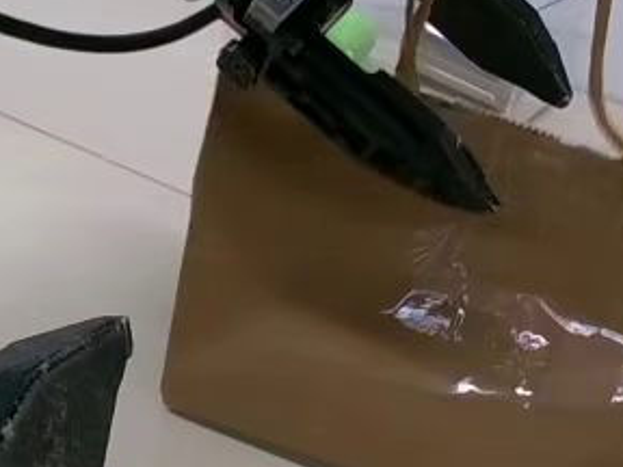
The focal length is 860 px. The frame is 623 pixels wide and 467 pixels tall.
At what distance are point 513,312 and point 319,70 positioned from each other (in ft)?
0.319

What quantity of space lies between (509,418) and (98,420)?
197 mm

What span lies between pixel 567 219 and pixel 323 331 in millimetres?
87

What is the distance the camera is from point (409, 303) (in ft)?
0.898

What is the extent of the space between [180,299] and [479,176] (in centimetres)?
11.2

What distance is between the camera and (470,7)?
26.5 cm

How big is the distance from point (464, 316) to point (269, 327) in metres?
0.066

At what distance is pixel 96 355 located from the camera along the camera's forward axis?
9.0 centimetres

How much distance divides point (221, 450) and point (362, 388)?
5.6 cm

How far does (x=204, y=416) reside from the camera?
30.3cm

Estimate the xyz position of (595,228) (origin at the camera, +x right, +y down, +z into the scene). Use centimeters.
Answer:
(8.4, -0.2, 25.0)

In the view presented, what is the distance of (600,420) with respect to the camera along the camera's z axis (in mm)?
255

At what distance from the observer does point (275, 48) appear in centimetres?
23.6

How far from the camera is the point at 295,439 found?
0.292 metres

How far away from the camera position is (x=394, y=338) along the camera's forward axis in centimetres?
27.7

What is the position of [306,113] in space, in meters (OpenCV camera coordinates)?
(-0.001, -0.034, 0.242)

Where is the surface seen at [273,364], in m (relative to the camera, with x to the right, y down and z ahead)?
(-0.013, 0.045, 0.290)

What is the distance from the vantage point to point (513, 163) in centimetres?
25.0
